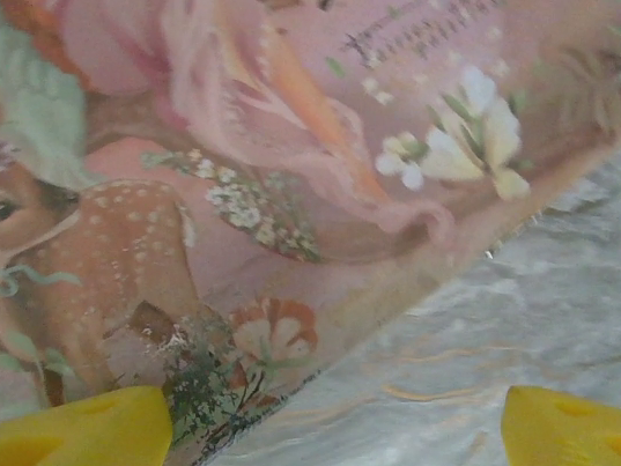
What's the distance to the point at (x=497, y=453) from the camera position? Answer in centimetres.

19.4 cm.

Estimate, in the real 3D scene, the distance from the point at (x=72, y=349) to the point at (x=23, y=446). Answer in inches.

0.9 in.

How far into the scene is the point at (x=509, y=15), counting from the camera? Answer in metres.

0.109 m.

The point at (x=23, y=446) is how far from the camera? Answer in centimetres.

7.2 cm.

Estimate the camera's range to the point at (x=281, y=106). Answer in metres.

0.100 m.

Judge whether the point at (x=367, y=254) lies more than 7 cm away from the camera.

Yes.

